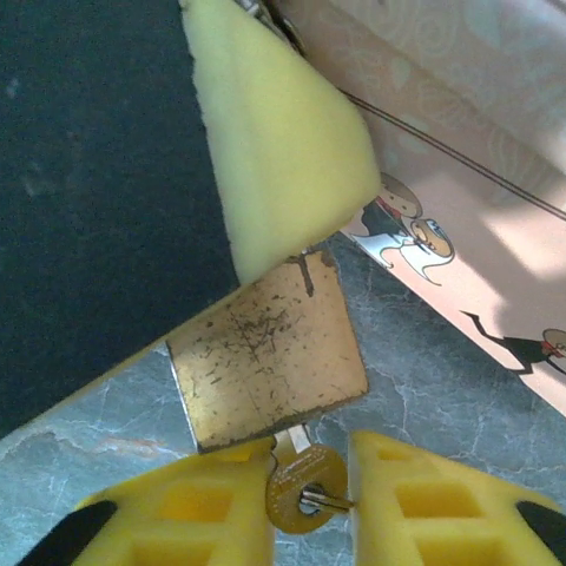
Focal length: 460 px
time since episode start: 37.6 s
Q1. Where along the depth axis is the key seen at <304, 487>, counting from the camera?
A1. around 3.0 inches

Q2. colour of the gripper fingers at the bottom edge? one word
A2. yellow

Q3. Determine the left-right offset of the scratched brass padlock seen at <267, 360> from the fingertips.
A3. left 0.3 inches

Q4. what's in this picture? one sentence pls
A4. A scratched brass padlock with a key in it sits on a grey-blue marbled surface between two yellow gripper fingers, next to a dark flat panel, a pale yellow wedge and a pink item printed with cartoon figures.

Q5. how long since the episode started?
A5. It has been 37.6 s since the episode started.

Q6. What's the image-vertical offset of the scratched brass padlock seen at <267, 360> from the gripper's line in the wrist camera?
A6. up 1.2 inches

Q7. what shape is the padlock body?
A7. roughly square block

